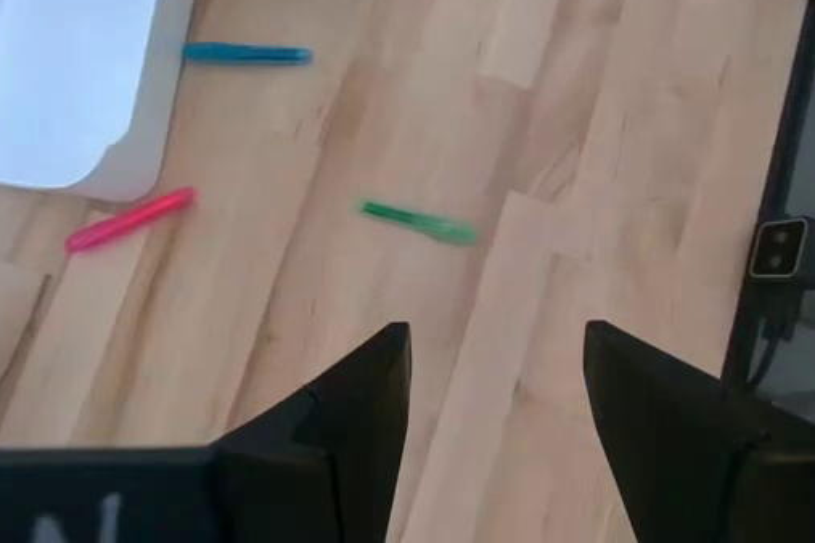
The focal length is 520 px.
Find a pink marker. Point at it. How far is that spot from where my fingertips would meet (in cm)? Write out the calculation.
Where the fingertips would meet: at (502, 349), depth ≈ 11.0 cm
Pink marker: at (122, 222), depth ≈ 35.2 cm
Forward = object depth - fingertip depth = 35.2 - 11.0 = 24.2 cm
Right of the fingertips ≈ -23.6 cm
Down from the fingertips ≈ -4.4 cm
Distance = sqrt(forward^2 + right^2 + down^2) = sqrt(24.2^2 + (-23.6)^2 + (-4.4)^2) = 34.1 cm
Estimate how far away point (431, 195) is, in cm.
38.3
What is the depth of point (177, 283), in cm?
35.9
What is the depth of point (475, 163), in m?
0.389
